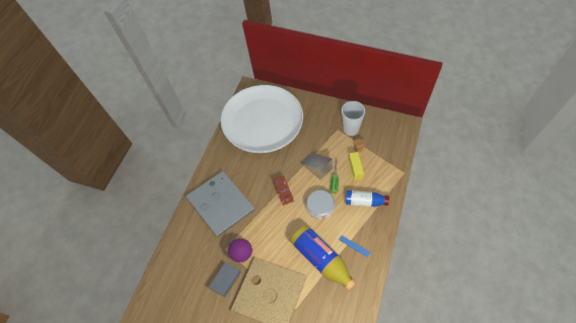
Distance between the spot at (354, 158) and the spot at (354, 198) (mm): 139
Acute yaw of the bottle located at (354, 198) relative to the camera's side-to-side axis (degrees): 7
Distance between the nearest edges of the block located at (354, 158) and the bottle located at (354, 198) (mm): 48
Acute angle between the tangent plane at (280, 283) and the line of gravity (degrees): 90
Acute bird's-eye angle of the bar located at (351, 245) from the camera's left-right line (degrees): 35
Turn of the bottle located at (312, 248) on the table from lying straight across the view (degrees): 48
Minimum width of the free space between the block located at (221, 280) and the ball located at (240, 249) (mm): 13
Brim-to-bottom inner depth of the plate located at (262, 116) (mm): 29
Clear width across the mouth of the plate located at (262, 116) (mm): 265
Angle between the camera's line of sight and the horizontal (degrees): 59
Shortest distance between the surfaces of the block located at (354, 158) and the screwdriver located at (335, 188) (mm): 37
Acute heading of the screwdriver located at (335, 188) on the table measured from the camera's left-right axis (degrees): 83
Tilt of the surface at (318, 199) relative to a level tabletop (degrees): 0
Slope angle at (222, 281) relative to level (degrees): 0
